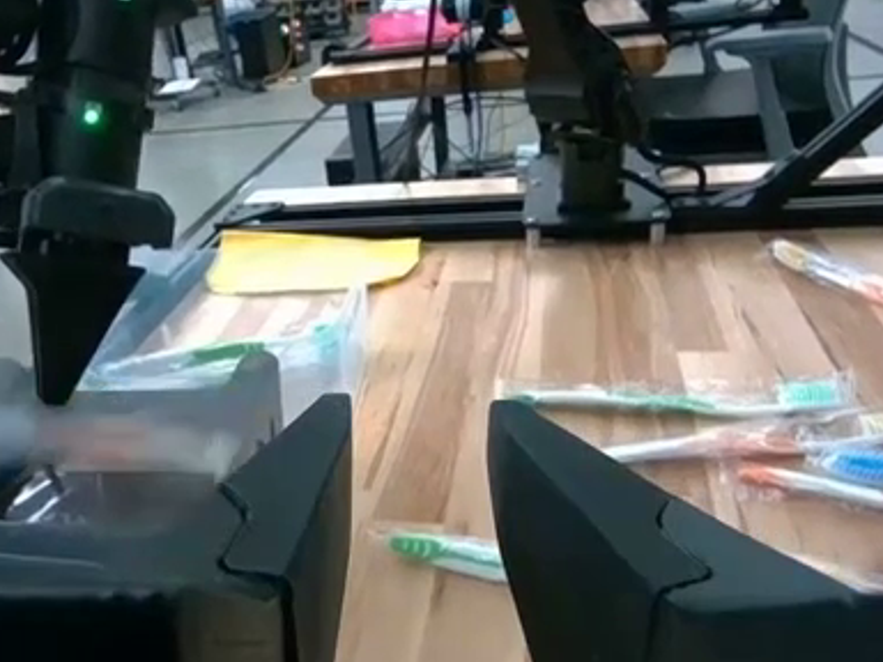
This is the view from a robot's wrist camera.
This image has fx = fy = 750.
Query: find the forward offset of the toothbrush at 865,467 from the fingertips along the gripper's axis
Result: 23.4 centimetres
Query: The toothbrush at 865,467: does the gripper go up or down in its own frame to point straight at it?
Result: down
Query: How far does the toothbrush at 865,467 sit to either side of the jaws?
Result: 25.0 centimetres to the right
